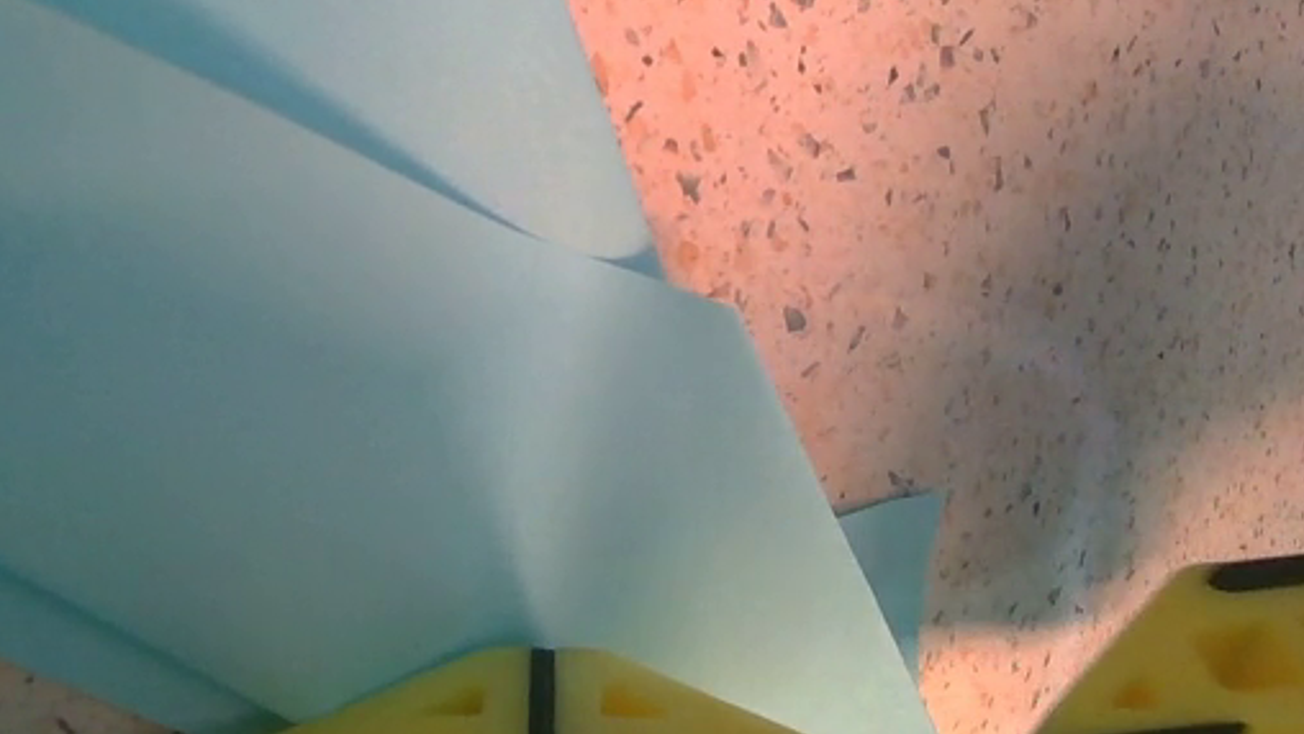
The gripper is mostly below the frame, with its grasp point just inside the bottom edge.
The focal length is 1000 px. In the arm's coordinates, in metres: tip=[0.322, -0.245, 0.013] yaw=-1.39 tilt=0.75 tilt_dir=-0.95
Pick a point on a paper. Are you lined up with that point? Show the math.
Paper: at (332, 435)
Spot straight below the gripper: (526, 689)
Error right in the image ≈ -0.019 m
Error up in the image ≈ 0.029 m
Image right, in the arm's axes = (cos(yaw), sin(yaw)) = (cos(-1.39), sin(-1.39)) = (0.180, -0.984)
Image up, in the arm's axes = (-sin(yaw), cos(yaw)) = (0.984, 0.180)
Move = error right * image right + error up * image up = -0.019 * (0.180, -0.984) + 0.029 * (0.984, 0.180) = (0.025, 0.024) m
Goal = tip + move = (0.322, -0.245) + (0.025, 0.024) = (0.347, -0.221) m
Distance to move = sqrt(0.025^2 + 0.024^2) = 0.035 m
Lined up (within 0.02 m)? 0.035 >= 0.02, so no
